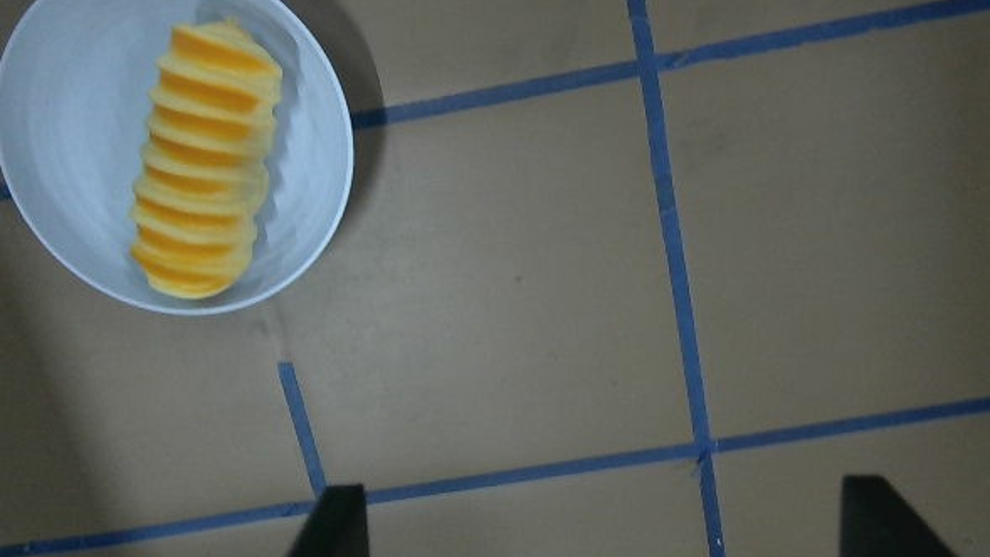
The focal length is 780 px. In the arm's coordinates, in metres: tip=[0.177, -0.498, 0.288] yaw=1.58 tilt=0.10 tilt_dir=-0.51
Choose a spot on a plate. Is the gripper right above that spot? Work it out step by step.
Plate: at (84, 49)
Spot straight below the gripper: (589, 224)
Error right in the image ≈ -0.282 m
Error up in the image ≈ 0.106 m
Image right, in the arm's axes = (cos(yaw), sin(yaw)) = (cos(1.58), sin(1.58)) = (-0.009, 1.000)
Image up, in the arm's axes = (-sin(yaw), cos(yaw)) = (-1.000, -0.009)
Move = error right · image right + error up · image up = -0.282 · (-0.009, 1.000) + 0.106 · (-1.000, -0.009) = (-0.103, -0.283) m
Target = tip + move = (0.177, -0.498) + (-0.103, -0.283) = (0.074, -0.781) m
Distance to move = √((-0.103)² + (-0.283)²) = 0.301 m
Lined up (within 0.02 m)? 0.301 ≥ 0.02, so no
